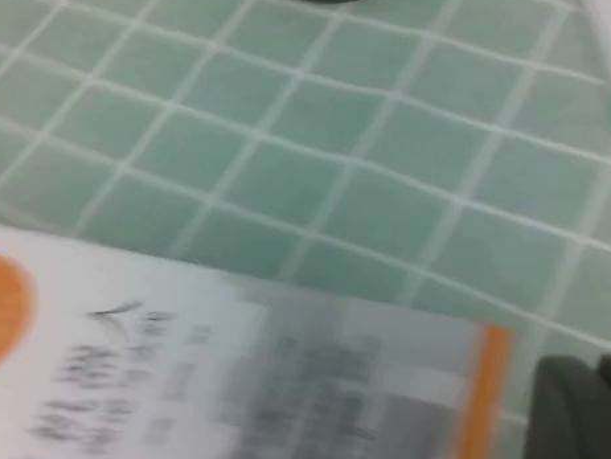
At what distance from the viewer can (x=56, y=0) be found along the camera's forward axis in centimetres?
42.2

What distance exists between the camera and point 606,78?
1.132 ft

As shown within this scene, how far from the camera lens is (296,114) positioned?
13.97 inches

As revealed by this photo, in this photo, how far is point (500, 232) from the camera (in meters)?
0.308

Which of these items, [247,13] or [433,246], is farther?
[247,13]

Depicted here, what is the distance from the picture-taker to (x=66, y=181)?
0.351m

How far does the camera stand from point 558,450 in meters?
0.102

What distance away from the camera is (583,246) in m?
0.300

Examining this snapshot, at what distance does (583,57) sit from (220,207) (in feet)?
0.552

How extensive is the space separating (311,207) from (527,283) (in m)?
0.089

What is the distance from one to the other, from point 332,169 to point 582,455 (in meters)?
0.251

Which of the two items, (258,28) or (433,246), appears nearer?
(433,246)

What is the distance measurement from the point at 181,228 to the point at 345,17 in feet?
0.438

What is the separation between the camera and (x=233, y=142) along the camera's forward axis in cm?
35.1

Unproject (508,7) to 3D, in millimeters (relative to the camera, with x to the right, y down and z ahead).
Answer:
(92, -101, 375)

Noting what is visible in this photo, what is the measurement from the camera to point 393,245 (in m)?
0.311

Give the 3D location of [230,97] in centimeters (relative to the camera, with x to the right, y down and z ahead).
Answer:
(-3.4, -6.0, 36.4)

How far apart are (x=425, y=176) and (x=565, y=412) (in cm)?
23.3

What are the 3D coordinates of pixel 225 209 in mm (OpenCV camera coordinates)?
(-33, -8, 329)

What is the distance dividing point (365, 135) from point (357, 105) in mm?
18
